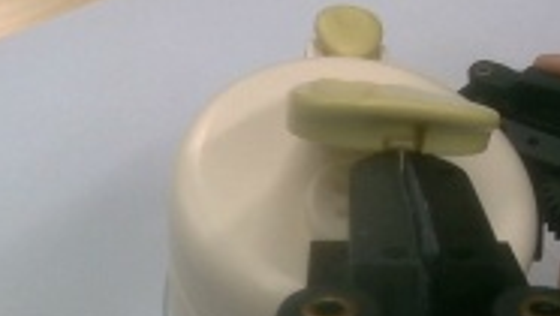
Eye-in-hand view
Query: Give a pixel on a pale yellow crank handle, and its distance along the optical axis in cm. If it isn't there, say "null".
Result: x=392, y=112, 9 centimeters
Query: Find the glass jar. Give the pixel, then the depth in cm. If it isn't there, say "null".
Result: null
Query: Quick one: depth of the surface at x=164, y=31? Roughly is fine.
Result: 34 centimeters
